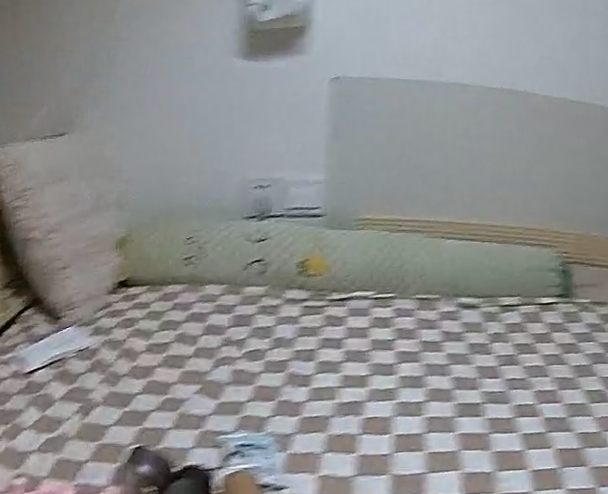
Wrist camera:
| sensor-to-point <544, 448> distance | 60.0cm |
| the pale pillow at <55, 231> ↔ point <383, 121> distance | 65.3cm |
| camera range gap the pale pillow at <55, 231> over the checkered bed at <583, 416> | 26.6cm |
| depth at the green bolster at <342, 259> | 109.5cm |
| point <446, 268> depth (from camera) | 106.8cm |
| point <583, 62> distance from viewpoint | 106.5cm |
| point <40, 348>/point <383, 121> farther from lens | point <383, 121> |
| depth reading for point <327, 145> | 116.9cm |
